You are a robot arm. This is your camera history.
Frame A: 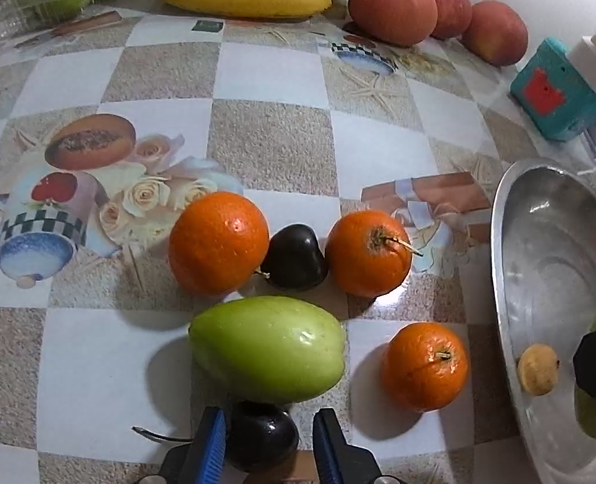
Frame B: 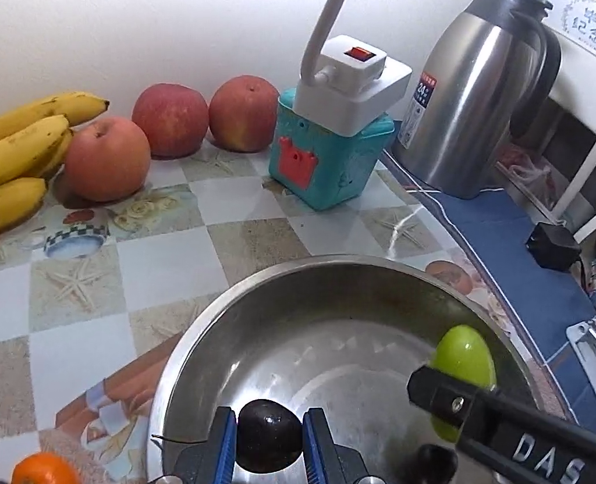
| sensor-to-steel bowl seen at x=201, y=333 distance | 17 centimeters. |
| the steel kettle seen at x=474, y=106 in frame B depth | 35 centimeters. |
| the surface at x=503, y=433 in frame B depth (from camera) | 8 centimeters. |
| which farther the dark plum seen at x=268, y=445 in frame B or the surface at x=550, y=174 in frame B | The surface at x=550, y=174 in frame B. |
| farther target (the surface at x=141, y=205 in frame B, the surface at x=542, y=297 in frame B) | The surface at x=542, y=297 in frame B. |
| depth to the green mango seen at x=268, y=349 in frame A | 11 centimeters. |
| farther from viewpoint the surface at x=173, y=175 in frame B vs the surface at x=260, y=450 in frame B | The surface at x=173, y=175 in frame B. |
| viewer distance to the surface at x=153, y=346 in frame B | 19 centimeters. |
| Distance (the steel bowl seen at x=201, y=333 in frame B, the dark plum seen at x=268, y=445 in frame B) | 8 centimeters. |
